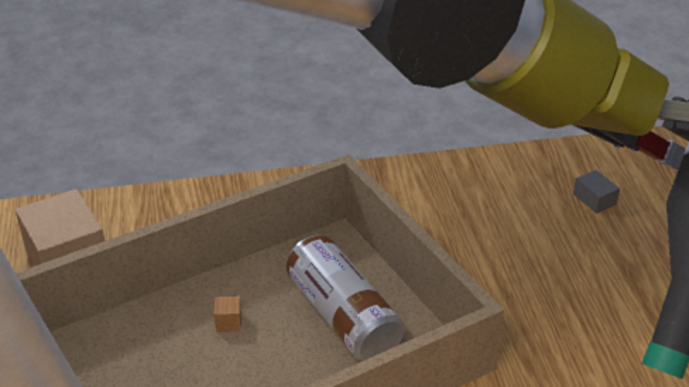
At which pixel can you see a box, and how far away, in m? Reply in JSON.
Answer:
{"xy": [58, 226], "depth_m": 1.070}

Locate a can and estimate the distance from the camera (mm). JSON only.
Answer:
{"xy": [345, 297], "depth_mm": 992}

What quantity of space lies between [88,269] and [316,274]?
20.8 cm

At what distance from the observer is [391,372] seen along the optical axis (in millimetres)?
912

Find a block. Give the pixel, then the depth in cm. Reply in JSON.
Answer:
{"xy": [596, 191], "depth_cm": 115.8}

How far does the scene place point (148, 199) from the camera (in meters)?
1.19

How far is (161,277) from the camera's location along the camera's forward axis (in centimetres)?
106.7

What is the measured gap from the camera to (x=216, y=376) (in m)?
0.99

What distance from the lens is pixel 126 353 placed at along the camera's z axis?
39.72 inches

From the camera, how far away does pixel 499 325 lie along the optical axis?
95.7cm

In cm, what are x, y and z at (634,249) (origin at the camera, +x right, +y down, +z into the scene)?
(29.3, 5.6, 112.0)

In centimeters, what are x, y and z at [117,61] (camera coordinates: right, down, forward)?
(-55.4, -32.2, 273.7)

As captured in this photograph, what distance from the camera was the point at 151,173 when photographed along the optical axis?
7.833 ft

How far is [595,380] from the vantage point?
3.226 ft

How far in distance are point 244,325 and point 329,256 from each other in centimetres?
10.2
